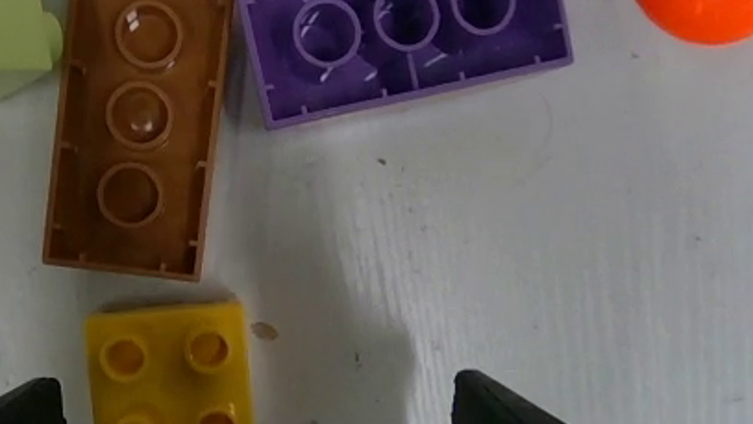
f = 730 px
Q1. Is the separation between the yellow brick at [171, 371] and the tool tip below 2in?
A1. Yes.

